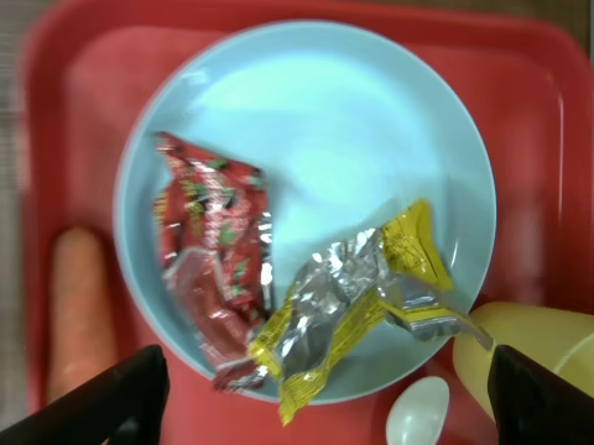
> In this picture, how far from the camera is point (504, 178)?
225mm
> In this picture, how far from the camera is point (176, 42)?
205mm
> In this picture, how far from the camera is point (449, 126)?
204mm
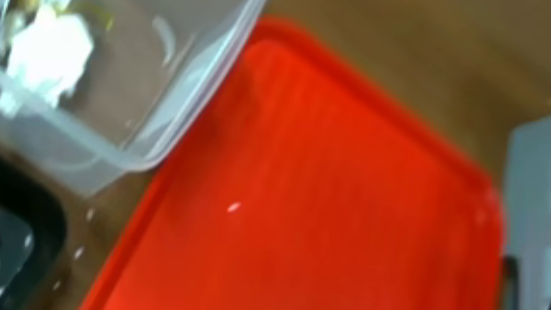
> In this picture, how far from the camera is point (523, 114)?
674mm
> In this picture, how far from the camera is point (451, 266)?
542mm
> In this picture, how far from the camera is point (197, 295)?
413mm
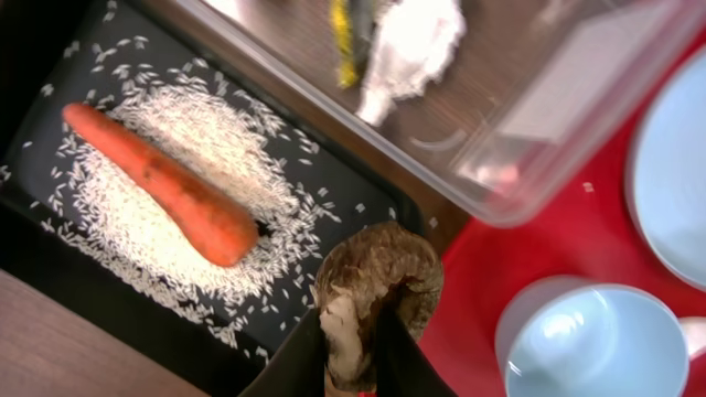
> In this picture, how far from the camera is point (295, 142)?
247mm
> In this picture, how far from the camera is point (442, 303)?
269mm
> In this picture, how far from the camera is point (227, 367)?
270mm
